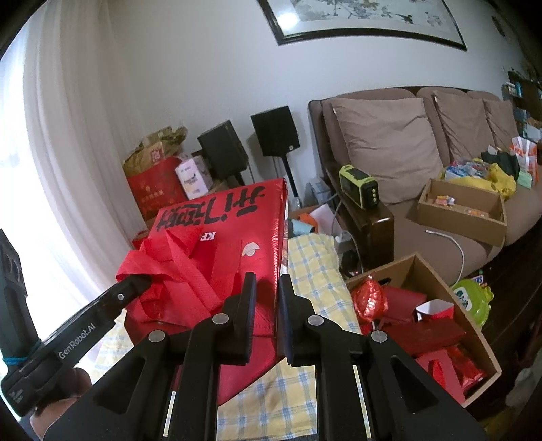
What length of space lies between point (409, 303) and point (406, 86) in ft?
4.13

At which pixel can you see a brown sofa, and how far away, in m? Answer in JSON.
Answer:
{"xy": [390, 149], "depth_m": 0.743}

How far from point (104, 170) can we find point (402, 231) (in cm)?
115.0

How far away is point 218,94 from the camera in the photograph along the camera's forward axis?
3.118ft

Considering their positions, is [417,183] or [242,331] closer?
[242,331]

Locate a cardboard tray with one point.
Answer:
(464, 217)

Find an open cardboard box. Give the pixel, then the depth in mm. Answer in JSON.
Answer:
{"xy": [390, 268], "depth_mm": 440}

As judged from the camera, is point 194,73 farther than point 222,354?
Yes

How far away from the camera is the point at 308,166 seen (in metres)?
1.16

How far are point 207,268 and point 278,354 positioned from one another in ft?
0.26

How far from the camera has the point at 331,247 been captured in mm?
468

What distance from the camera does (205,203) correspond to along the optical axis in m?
0.19

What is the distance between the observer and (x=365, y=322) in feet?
1.23

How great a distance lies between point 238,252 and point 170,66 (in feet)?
4.13

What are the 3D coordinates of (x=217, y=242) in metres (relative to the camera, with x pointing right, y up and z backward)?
(-0.037, -0.013, -0.156)

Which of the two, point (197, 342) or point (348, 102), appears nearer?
point (197, 342)

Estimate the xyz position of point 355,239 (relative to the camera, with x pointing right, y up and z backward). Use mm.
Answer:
(274, -43, -596)

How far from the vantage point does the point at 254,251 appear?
0.14 metres

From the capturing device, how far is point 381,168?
0.76 m

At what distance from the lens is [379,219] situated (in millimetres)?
469
